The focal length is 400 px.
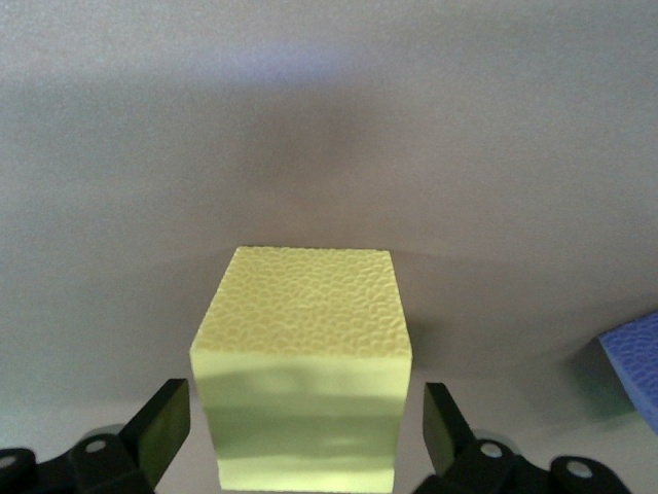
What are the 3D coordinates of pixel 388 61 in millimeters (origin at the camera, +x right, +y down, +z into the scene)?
(17, -58, 121)

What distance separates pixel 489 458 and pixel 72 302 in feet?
0.55

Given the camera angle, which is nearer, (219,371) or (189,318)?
(219,371)

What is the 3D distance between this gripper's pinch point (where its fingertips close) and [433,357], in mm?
60

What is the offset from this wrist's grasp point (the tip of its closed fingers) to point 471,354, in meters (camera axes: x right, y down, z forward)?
(0.073, -0.016, 0.016)

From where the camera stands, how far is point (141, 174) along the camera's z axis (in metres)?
0.14

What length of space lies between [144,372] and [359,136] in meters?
0.15

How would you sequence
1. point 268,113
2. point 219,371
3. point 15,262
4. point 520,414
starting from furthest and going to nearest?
point 520,414 → point 15,262 → point 268,113 → point 219,371

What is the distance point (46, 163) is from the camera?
0.453 ft

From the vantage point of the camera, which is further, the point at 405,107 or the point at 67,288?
the point at 67,288

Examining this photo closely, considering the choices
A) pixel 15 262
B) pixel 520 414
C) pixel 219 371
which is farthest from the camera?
pixel 520 414

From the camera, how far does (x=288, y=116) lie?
0.426ft

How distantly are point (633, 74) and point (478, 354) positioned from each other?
0.392 ft

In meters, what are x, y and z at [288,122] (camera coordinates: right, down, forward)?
(-0.014, -0.042, 0.131)

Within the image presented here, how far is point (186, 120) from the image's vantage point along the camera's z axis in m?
0.13

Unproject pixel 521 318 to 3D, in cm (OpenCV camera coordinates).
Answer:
(8.1, 2.9, 17.0)

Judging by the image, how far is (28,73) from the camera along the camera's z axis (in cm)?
12.4

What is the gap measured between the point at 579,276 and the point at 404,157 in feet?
0.29

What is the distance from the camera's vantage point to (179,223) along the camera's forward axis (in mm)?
149

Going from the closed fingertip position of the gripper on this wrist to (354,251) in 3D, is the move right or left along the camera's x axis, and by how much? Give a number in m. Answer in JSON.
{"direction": "right", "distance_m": 0.019}

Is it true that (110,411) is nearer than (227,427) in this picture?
No

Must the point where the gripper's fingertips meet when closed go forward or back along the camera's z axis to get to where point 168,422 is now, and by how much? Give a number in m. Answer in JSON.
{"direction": "back", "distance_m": 0.033}

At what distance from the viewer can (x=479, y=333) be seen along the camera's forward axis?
0.17m

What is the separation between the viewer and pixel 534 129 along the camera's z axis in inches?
5.15

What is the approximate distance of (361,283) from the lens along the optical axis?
134mm

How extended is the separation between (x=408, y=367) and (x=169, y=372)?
0.13 m
